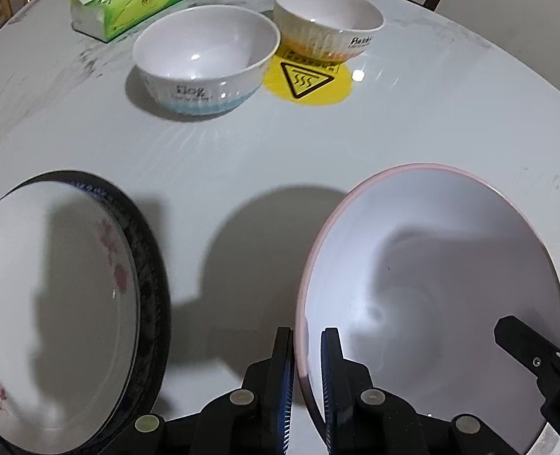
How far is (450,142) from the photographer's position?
28.2 centimetres

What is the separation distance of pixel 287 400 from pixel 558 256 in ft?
1.210

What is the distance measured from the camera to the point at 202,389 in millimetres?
171

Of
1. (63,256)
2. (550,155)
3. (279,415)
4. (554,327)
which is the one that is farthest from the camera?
(550,155)

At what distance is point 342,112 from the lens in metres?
0.271

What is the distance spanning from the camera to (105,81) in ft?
0.838

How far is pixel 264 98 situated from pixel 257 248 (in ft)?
0.466

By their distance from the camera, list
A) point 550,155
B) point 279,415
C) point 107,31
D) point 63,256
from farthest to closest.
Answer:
point 550,155 → point 107,31 → point 63,256 → point 279,415

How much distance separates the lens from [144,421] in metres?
0.063

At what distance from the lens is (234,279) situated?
0.658 feet

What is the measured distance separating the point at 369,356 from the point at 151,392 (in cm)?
12.5

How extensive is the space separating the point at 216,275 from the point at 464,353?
6.56 inches

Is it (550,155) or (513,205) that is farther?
(550,155)

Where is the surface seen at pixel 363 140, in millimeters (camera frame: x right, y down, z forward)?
(72, -78, 261)

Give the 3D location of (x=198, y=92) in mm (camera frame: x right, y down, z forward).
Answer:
(-57, -93, 196)

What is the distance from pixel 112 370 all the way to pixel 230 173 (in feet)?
0.523

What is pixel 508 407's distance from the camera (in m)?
0.113

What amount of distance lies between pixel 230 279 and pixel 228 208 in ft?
0.167

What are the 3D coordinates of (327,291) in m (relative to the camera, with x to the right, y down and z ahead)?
(0.022, 0.030, 0.143)

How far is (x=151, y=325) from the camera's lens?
153mm

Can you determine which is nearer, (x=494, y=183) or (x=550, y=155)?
(x=494, y=183)

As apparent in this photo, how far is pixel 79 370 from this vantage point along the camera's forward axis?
15.9 centimetres

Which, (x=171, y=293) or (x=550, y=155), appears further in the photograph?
(x=550, y=155)
